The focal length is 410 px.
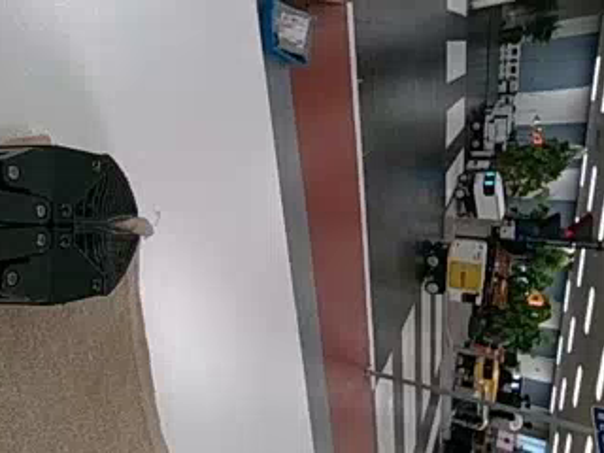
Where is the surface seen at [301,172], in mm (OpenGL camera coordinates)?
(-9, 295, -2249)

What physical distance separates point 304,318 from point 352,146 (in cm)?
125.0

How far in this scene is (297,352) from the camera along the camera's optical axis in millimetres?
489

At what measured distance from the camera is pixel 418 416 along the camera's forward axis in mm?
5564

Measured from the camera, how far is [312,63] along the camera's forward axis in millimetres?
2291

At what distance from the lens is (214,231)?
1.118ft

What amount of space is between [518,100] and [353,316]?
1353.7cm

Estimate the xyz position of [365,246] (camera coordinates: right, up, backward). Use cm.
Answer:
(49.8, -15.7, -330.9)

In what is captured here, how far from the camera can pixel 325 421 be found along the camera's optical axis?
293.5cm

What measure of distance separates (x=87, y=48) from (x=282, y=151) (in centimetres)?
184.0

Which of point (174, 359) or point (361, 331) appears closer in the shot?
point (174, 359)

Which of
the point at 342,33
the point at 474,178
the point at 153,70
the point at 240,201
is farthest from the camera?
the point at 474,178

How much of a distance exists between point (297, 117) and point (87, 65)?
6.609 feet

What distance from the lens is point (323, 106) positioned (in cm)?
246.1

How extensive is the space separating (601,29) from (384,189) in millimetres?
13078

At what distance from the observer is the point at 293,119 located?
2.131 metres

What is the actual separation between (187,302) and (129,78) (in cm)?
17.1

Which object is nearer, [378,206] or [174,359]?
[174,359]

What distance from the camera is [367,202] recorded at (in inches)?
130.65

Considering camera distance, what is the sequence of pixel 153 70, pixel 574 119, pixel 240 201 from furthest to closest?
pixel 574 119, pixel 240 201, pixel 153 70

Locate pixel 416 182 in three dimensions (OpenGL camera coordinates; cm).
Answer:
(128.2, 50.3, -471.9)

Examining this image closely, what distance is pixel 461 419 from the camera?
320.95 inches
